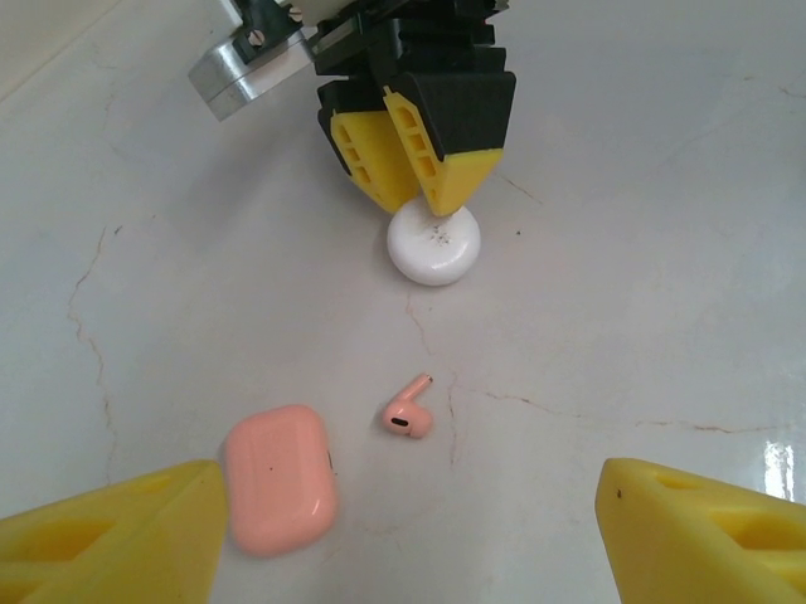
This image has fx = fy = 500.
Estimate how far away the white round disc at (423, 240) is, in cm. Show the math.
Actual span ~ 5.0 cm
Edge pixels: (387, 231), (477, 254)
Span in pixels = sqrt((477 - 387)**2 + (254 - 231)**2) = 93 px
Distance = focal length * actual span / span in pixels = 500 * 5.0 / 93 = 26.9 cm
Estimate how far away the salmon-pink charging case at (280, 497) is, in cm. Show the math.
Actual span ~ 5.8 cm
Edge pixels: (264, 411), (291, 550)
Span in pixels = sqrt((291 - 264)**2 + (550 - 411)**2) = 142 px
Distance = focal length * actual span / span in pixels = 500 * 5.8 / 142 = 20.4 cm
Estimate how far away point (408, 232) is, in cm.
26.3
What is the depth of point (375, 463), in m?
0.221
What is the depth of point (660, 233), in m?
0.265
